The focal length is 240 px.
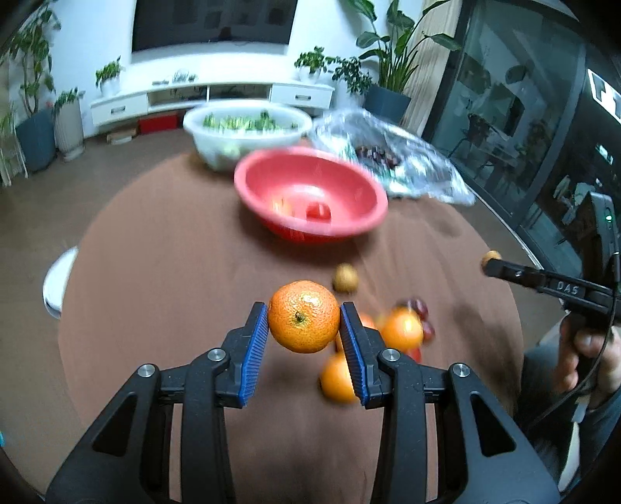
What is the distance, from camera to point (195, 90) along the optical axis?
154.3 cm

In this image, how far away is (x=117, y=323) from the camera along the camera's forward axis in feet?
0.57

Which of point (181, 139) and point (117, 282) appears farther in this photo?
point (181, 139)

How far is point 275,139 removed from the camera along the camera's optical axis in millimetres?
324

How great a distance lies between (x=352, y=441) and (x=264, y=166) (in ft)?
1.13

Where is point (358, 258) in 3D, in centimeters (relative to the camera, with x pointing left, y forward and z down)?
(-7.0, 29.5, 1.2)

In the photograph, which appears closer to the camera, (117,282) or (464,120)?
(117,282)

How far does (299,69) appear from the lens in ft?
5.69

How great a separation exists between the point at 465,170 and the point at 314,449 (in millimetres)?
2877

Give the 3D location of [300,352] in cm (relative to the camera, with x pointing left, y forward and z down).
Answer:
(0.1, 11.2, 5.3)

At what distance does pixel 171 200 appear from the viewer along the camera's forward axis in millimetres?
312

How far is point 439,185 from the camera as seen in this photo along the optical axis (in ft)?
1.15

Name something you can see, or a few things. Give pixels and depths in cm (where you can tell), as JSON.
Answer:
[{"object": "orange mandarin", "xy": [304, 316], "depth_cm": 10.9}, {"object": "red bowl", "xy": [311, 198]}, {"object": "lone tan fruit", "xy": [346, 277], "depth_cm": 24.5}, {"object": "brown round table", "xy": [155, 252], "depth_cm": 24.3}]

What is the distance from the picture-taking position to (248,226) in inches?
11.80

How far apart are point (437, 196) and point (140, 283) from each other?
44.6cm

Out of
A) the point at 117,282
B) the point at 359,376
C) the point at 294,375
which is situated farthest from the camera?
the point at 117,282

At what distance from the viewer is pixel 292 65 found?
1691mm

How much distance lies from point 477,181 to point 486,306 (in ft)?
7.98
